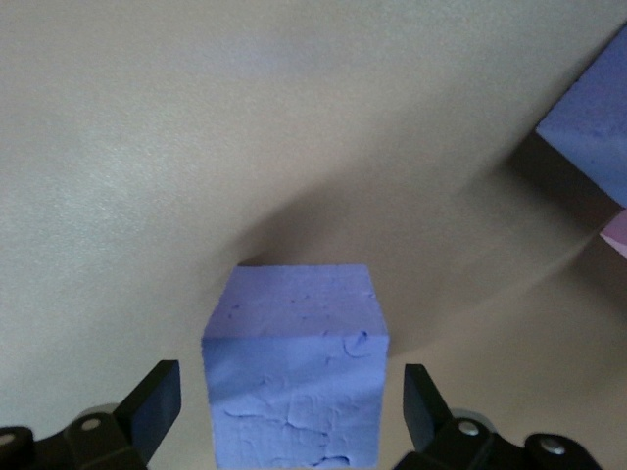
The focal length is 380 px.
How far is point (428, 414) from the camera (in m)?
0.115
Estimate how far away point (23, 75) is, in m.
0.148
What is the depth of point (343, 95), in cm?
15.4
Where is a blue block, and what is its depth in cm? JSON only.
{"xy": [295, 338], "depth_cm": 12.2}
